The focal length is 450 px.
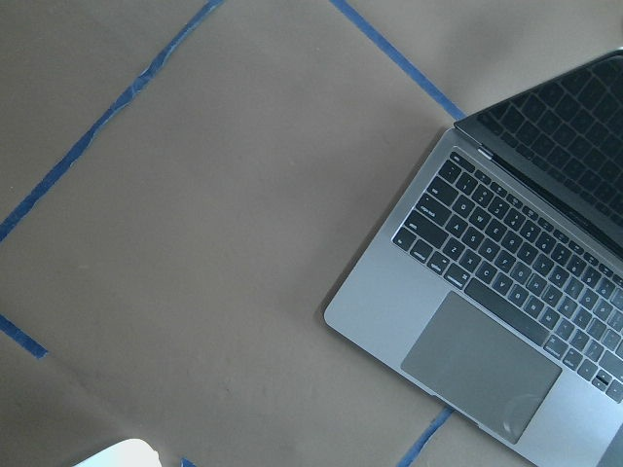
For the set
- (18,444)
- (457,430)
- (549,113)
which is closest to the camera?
(549,113)

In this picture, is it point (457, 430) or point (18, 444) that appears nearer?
point (18, 444)

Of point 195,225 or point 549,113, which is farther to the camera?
point 195,225

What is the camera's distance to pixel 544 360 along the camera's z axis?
42.7 cm

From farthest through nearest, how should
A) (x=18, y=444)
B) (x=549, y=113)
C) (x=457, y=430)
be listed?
(x=457, y=430), (x=18, y=444), (x=549, y=113)

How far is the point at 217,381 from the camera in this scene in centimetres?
39.2

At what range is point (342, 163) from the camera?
15.95 inches

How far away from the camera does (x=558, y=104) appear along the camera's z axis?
0.920 feet

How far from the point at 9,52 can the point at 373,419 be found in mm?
442

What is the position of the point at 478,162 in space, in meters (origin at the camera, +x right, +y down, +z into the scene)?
(0.153, -0.067, 0.416)

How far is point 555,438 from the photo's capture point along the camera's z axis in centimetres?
43.0

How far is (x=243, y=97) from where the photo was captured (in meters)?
0.39

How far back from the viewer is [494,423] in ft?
1.38

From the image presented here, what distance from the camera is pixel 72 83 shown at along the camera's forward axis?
1.233ft

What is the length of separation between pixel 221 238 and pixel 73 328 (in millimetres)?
143

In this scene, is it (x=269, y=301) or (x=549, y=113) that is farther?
(x=269, y=301)

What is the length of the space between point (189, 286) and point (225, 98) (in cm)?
16.5

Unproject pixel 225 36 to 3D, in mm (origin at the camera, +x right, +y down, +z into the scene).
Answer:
(-75, -173, 391)

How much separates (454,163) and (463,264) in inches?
3.62

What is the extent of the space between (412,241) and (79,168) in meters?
0.29

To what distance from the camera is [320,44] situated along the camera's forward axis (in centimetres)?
40.2

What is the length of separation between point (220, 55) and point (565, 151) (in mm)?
286

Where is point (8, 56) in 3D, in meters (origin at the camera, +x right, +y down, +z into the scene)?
(-0.249, -0.147, 0.369)
